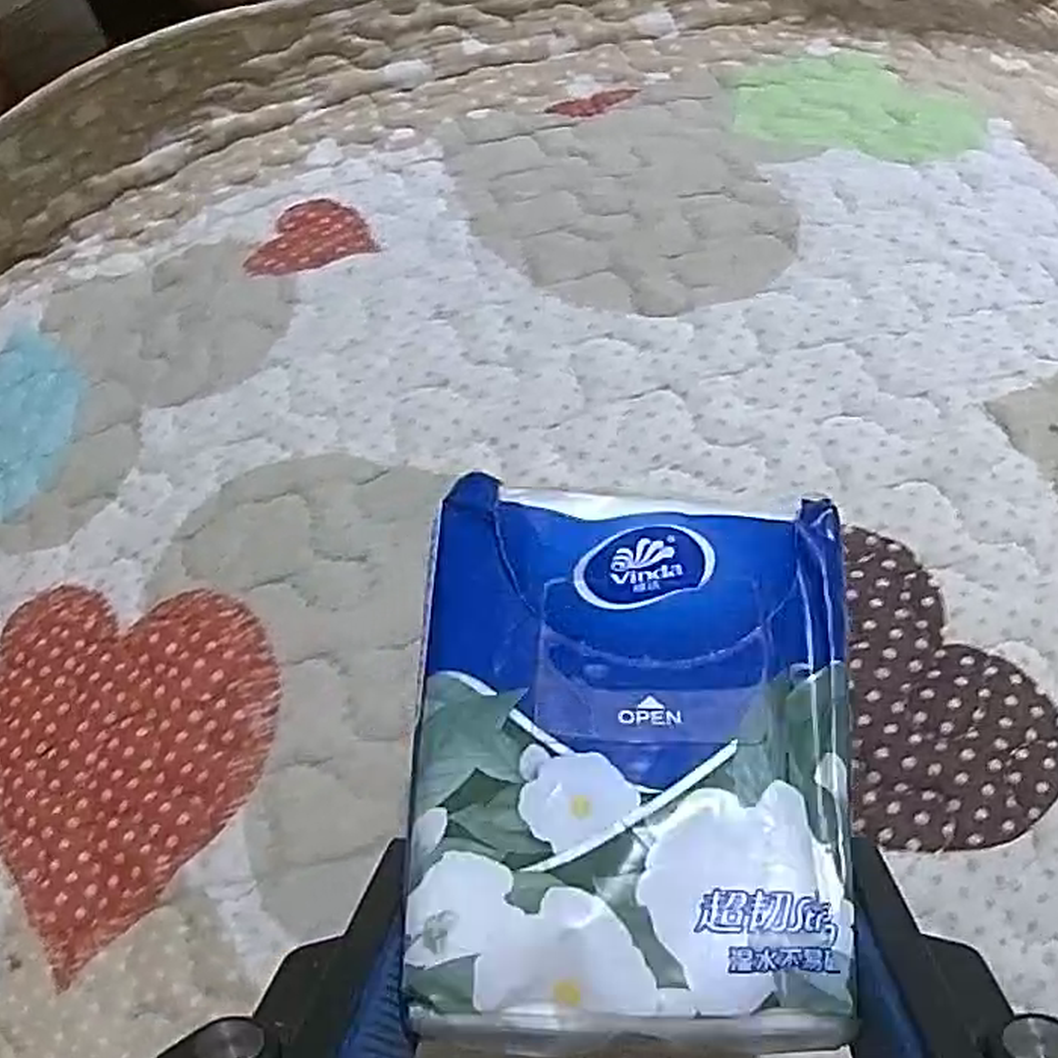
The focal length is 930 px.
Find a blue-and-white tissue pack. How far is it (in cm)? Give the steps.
Position in the image: (627, 833)
Edge pixels: (414, 758), (846, 766)
Size in the image = √((846 − 414)² + (766 − 758)²) = 432 px
Actual size ≈ 4.9 cm
Depth = focal length × actual size ÷ size in the image = 930 × 4.9 ÷ 432 = 10.5 cm
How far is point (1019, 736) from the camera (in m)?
0.175
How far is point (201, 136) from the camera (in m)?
0.279
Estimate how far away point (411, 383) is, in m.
0.228
